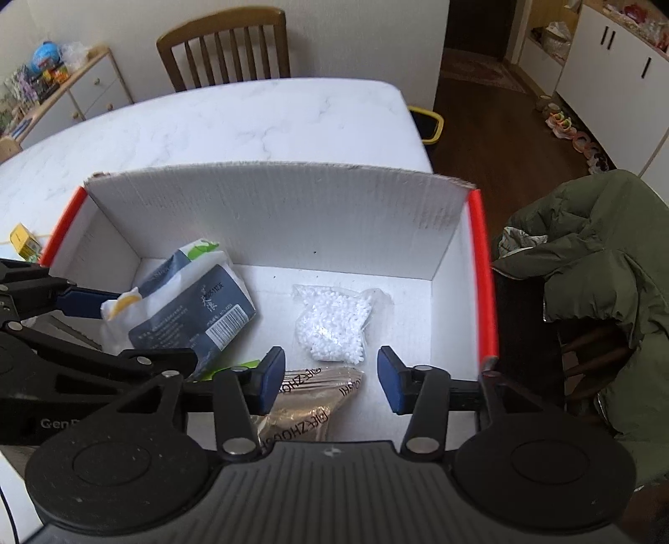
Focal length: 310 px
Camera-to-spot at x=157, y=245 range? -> Depth: 243 millimeters.
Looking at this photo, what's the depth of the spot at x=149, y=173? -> 171 millimeters.
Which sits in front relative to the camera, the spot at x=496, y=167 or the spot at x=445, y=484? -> The spot at x=445, y=484 sits closer.
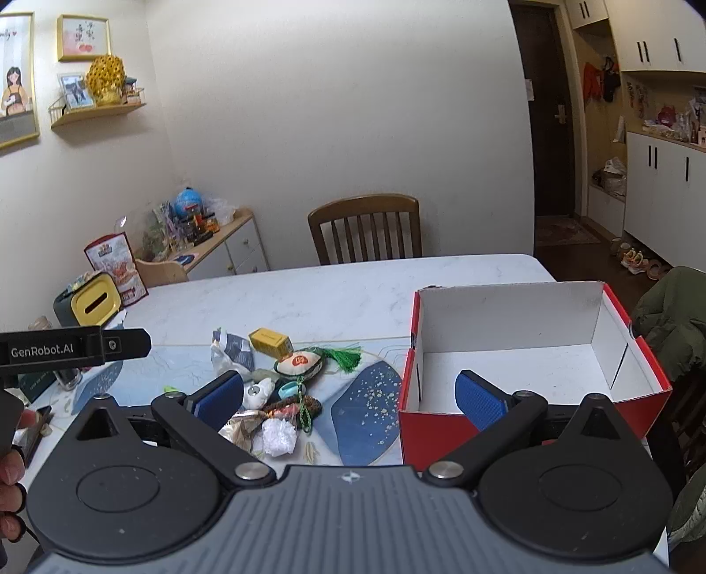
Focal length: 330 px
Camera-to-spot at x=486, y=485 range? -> Depth: 49 millimeters.
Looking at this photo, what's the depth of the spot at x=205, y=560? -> 32 millimeters.
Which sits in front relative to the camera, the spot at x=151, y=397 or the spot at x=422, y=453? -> The spot at x=422, y=453 sits closer.
